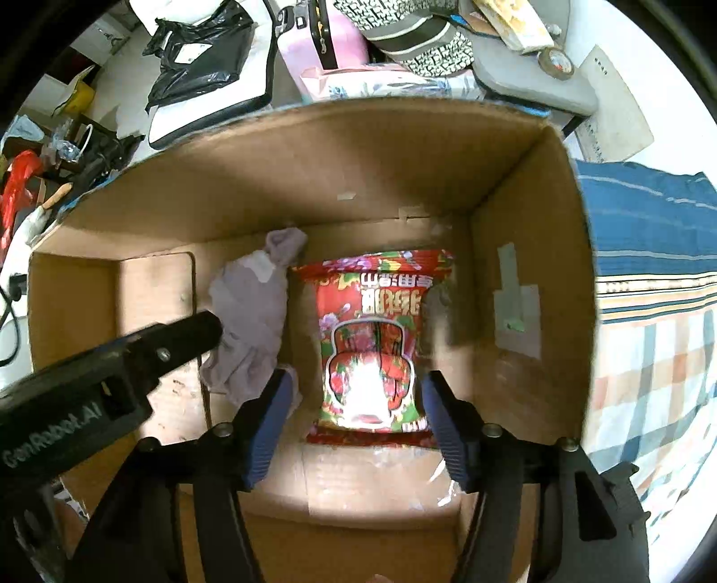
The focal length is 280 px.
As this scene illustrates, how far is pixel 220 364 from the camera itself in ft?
0.44

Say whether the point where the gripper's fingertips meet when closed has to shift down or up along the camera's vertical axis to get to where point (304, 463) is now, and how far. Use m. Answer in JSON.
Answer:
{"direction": "down", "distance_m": 0.078}

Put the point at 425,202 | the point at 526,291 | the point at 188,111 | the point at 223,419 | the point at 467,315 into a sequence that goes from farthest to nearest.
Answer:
the point at 188,111
the point at 223,419
the point at 467,315
the point at 425,202
the point at 526,291

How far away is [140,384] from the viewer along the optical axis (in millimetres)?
64

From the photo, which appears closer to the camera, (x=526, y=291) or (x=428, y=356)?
(x=526, y=291)

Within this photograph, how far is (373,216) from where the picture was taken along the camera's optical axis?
0.509 feet

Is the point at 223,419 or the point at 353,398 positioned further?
the point at 223,419

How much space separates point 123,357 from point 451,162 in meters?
0.13

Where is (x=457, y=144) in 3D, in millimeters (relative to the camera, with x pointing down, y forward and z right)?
(-55, 79, 35)

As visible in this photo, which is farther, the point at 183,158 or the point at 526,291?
the point at 526,291

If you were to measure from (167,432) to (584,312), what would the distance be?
29.2 cm

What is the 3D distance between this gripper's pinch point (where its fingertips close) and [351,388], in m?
0.01

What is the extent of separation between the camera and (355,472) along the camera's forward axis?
0.548 ft

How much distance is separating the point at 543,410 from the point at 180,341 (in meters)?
0.14

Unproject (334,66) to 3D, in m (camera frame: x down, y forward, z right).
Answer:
(-0.647, 0.546, -0.056)

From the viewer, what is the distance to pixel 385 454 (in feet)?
0.54

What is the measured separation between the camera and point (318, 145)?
81 millimetres

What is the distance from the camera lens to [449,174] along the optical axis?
102 mm

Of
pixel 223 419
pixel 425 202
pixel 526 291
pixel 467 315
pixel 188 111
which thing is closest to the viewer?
pixel 526 291

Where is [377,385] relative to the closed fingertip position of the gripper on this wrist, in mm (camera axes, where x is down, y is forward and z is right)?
(4, 3, 10)

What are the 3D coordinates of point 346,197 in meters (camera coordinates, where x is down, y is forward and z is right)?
(-0.051, 0.126, -0.004)

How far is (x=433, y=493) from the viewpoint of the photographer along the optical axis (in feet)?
0.53

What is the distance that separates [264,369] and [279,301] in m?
0.04

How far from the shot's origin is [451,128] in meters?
0.07

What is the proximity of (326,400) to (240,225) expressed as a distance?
114mm

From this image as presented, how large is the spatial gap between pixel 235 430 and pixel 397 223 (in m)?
0.14

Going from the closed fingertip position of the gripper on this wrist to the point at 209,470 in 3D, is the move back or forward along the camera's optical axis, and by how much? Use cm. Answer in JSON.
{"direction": "back", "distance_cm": 7.4}
